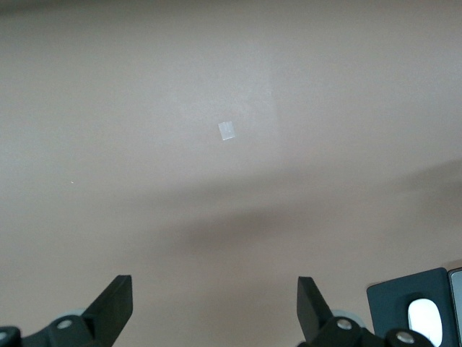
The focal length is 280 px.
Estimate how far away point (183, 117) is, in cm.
49.5
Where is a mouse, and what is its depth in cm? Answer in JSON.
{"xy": [424, 317], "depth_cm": 54.5}
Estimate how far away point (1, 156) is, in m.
0.49
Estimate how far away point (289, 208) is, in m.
0.52
